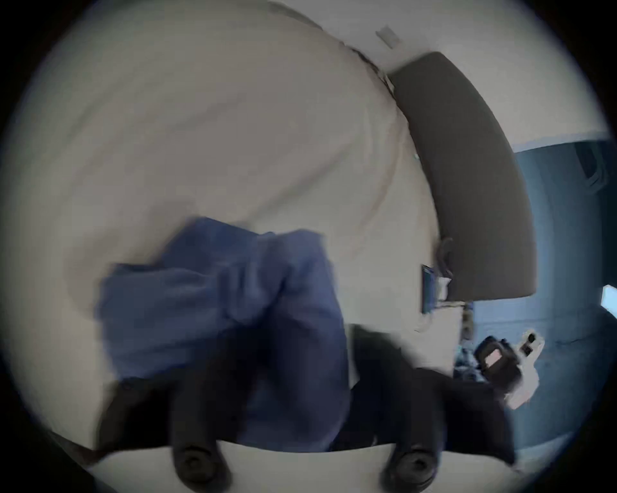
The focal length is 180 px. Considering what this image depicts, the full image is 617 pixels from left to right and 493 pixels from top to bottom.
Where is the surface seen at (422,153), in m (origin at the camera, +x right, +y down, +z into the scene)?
(0.584, -0.486, 0.745)

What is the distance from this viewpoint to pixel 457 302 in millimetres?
618

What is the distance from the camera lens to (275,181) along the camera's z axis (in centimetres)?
21.6

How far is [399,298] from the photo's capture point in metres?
0.394

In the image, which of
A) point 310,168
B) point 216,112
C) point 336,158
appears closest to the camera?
point 216,112

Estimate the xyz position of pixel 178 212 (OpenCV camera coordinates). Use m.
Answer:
(-0.123, -0.033, 0.142)

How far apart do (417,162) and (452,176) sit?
18.2 cm

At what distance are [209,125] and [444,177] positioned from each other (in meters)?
0.926

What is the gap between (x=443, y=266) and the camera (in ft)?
1.983

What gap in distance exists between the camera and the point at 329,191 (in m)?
0.275

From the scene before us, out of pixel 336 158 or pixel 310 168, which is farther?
pixel 336 158

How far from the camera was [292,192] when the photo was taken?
230 millimetres

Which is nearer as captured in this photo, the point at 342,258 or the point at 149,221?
the point at 149,221

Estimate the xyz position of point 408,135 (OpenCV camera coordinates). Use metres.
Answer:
(0.507, -0.571, 0.730)

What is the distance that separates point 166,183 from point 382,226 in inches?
15.11

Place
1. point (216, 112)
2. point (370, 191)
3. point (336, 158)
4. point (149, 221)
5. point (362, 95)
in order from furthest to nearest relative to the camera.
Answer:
point (362, 95)
point (370, 191)
point (336, 158)
point (216, 112)
point (149, 221)

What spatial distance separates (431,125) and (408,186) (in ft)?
1.795

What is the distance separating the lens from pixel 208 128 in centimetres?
16.6

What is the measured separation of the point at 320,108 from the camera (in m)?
0.304

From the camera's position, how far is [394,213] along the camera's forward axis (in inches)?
16.90

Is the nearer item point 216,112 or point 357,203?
point 216,112

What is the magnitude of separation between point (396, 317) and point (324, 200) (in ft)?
1.042

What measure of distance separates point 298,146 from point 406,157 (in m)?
0.561
